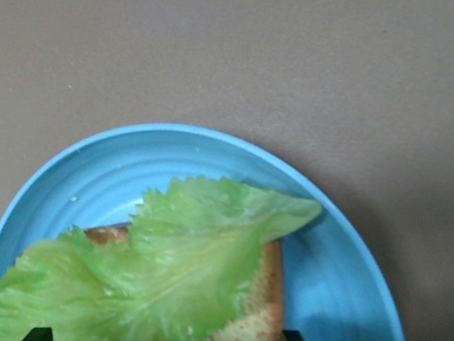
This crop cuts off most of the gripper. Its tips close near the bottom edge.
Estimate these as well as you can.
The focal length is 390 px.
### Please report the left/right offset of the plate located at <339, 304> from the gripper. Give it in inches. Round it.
right by 3in

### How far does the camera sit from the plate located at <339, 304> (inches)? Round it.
6in

